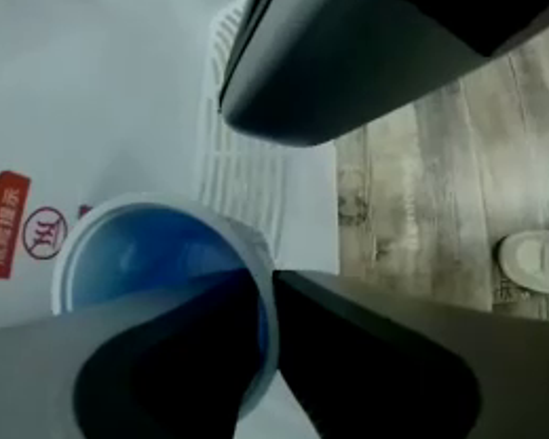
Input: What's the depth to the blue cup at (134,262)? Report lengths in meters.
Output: 0.123 m, roughly.
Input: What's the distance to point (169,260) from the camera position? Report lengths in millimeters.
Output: The depth is 131 mm.
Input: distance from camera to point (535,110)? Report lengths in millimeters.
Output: Close to 490 mm.
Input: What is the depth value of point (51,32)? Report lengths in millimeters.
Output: It's roughly 87 mm from the lens.
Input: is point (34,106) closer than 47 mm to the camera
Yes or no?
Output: no
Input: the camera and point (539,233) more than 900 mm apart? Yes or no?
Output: no
